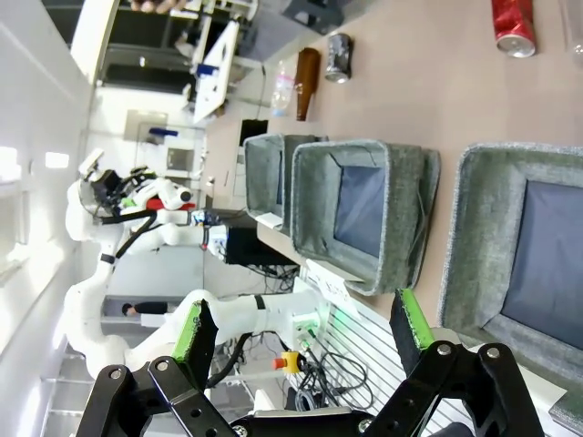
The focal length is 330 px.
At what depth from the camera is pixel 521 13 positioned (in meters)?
0.261

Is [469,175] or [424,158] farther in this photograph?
[424,158]

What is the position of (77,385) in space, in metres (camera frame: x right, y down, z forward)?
(-2.413, 1.811, 2.864)

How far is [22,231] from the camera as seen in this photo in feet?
8.523

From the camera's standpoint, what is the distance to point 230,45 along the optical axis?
1830 mm

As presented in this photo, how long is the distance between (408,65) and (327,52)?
12.34 inches

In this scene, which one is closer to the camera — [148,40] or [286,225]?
[286,225]

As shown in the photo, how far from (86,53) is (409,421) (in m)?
6.188

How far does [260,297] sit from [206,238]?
1.318 m

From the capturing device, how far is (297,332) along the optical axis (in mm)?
977

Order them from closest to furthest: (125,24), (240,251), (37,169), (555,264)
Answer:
(555,264) → (240,251) → (37,169) → (125,24)

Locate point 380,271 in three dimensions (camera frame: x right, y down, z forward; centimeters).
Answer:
(12.0, 6.4, 43.7)

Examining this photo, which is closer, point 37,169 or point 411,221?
point 411,221

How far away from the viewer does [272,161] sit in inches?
37.76

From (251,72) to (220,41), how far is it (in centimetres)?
180.9

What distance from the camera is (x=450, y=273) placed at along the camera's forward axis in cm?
33.0

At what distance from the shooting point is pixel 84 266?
4.949 meters

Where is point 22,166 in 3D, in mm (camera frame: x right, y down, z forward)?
(-2765, -602, 2552)

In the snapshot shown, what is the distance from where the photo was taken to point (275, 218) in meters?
0.848

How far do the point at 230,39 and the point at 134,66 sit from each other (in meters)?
4.611

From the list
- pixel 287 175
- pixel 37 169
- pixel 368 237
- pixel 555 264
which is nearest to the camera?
pixel 555 264

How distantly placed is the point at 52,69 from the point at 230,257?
3.447m

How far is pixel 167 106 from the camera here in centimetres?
567.6
